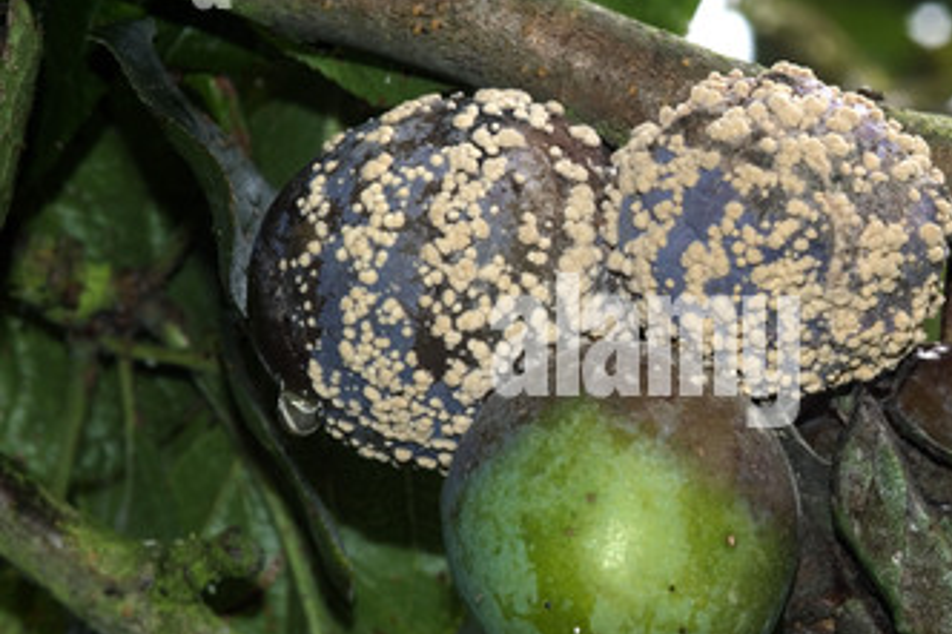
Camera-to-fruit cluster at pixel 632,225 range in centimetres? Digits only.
28.7
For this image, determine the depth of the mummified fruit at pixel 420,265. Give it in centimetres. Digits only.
28.8
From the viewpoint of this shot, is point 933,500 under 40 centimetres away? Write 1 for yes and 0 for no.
1
